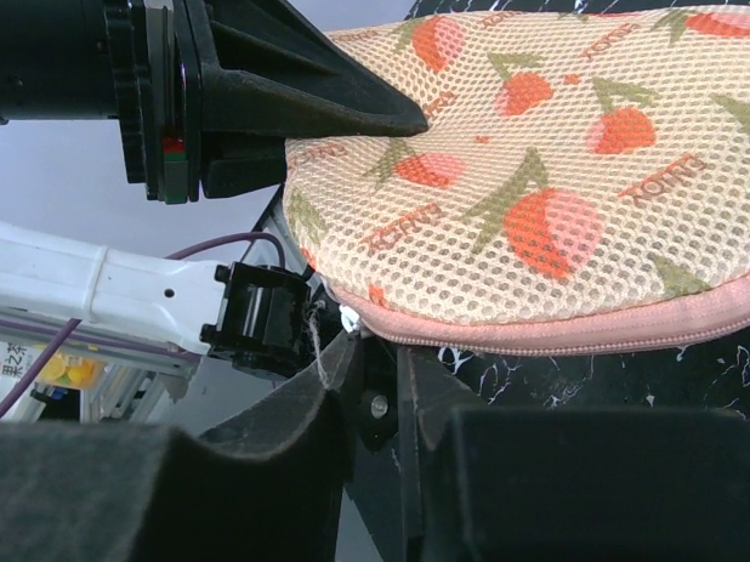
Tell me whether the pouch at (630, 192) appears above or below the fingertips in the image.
above
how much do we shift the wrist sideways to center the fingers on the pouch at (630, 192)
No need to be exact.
right: 6 centimetres
